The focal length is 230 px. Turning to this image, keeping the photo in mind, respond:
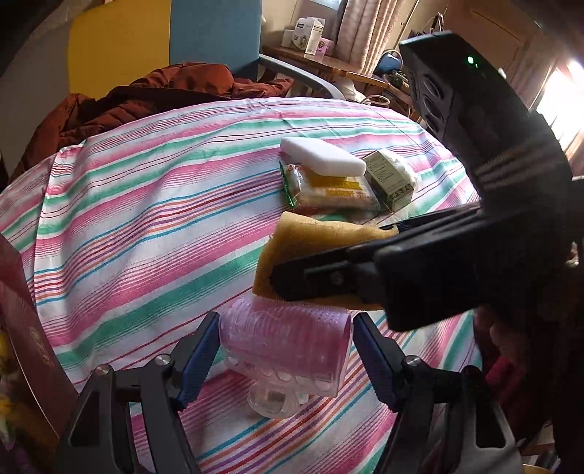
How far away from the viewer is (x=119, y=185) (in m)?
0.173

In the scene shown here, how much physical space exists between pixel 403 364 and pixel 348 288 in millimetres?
39

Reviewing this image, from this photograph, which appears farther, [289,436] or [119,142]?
[119,142]

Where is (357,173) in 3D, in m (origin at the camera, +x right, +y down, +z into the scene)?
(0.069, -0.081, 0.205)

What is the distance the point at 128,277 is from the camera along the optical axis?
132mm

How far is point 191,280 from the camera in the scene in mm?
147

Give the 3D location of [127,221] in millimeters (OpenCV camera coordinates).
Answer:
(-136, -29, 156)

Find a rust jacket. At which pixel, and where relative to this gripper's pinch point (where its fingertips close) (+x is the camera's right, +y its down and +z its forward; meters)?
(164, 91), offset (-0.234, -0.347, 0.166)

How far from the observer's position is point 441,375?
65 millimetres

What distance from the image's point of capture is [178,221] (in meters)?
0.169

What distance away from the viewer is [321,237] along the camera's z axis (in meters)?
0.105

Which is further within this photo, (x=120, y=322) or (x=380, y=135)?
(x=380, y=135)

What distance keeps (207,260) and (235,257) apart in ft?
0.071

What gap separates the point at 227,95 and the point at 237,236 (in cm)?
41.1

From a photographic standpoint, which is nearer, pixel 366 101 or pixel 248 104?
pixel 248 104

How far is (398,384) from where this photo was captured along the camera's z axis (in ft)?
0.214

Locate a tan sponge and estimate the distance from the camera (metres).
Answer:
(310,233), 0.105 metres

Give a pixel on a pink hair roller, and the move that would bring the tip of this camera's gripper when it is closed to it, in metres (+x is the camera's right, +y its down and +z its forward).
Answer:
(285, 339), offset (-0.001, 0.004, -0.032)

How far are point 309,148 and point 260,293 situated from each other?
0.534 feet

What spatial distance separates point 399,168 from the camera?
24.4 centimetres

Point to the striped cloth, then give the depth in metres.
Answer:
(146, 219), 0.158 metres
